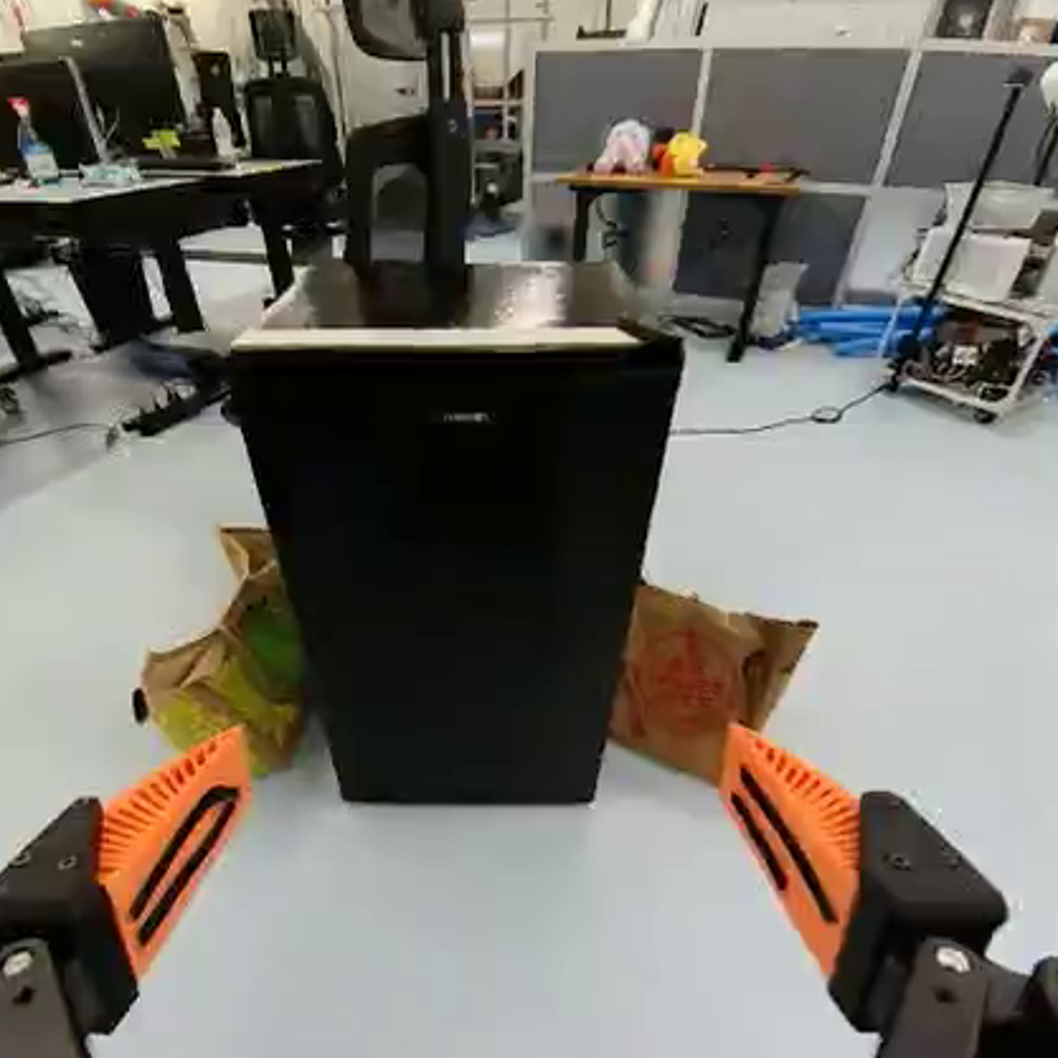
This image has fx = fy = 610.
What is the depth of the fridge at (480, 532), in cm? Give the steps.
Physical size ≈ 44.3 cm
Edge pixels: (272, 532), (645, 532)
Apparent size = 645 − 272 = 373 px
Distance = focal length × physical size / apparent size = 610 × 44.3 / 373 = 72.4 cm
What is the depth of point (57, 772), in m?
1.152
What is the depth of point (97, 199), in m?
1.553
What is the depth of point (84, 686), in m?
1.322
